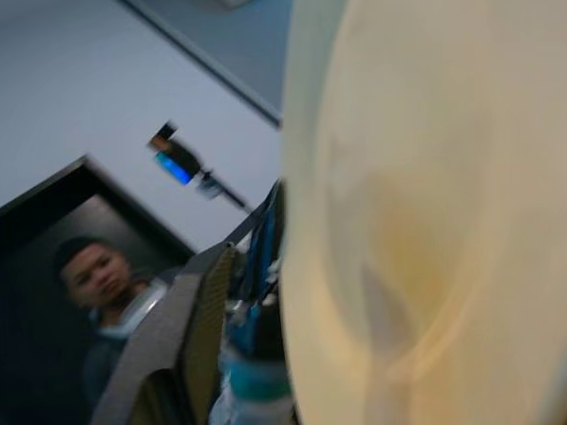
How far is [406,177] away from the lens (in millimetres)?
162

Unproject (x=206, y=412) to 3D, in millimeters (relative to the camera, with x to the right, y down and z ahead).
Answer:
(-16, 41, 81)

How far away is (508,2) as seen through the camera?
114 millimetres

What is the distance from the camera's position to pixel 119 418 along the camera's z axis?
6.6 cm

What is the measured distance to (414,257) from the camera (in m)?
0.15

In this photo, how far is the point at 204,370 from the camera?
3.18 inches

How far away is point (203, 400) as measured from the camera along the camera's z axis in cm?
8.0

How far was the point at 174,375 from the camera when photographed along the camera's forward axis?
0.227ft

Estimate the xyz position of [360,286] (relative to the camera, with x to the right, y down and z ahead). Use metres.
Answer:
(0.035, 0.033, 0.173)

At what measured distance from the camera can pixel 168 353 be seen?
0.235 ft

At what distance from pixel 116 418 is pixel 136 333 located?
1.6 centimetres

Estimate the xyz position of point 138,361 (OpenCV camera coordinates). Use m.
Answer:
(-0.027, 0.027, 0.072)

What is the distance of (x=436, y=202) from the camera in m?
0.15
